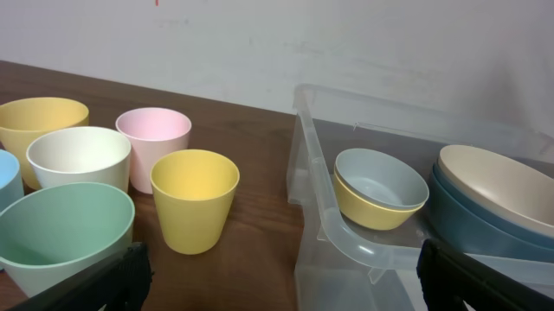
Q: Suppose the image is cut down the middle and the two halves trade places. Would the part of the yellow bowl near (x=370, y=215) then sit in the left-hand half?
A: Yes.
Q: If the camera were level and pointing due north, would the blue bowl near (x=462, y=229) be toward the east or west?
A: East.
